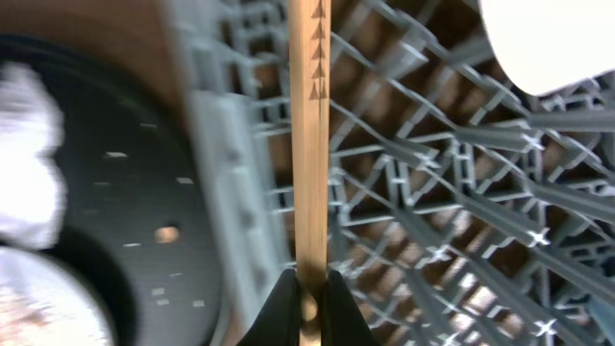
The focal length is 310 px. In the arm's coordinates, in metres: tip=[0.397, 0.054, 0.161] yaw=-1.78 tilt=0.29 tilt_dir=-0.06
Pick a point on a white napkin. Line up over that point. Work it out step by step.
White napkin: at (33, 190)
Spot straight below the gripper: (304, 286)
Gap right in the picture ≈ -0.236 m
Gap up in the picture ≈ -0.005 m (measured in the arm's xy plane; from this camera angle, the point appears above the landing spot)
Picture right, in the arm's axes = (cos(yaw), sin(yaw)) = (cos(-1.78), sin(-1.78)) = (-0.208, -0.978)
Picture up, in the arm's axes = (-sin(yaw), cos(yaw)) = (0.978, -0.208)
Move = gap right × picture right + gap up × picture up = -0.236 × (-0.208, -0.978) + (-0.005) × (0.978, -0.208) = (0.044, 0.232) m
New position = tip + move = (0.397, 0.054) + (0.044, 0.232) = (0.441, 0.286) m
Distance to move = √(0.044² + 0.232²) = 0.236 m
Lined up before the move (within 0.02 m)? 0.236 ≥ 0.02, so no
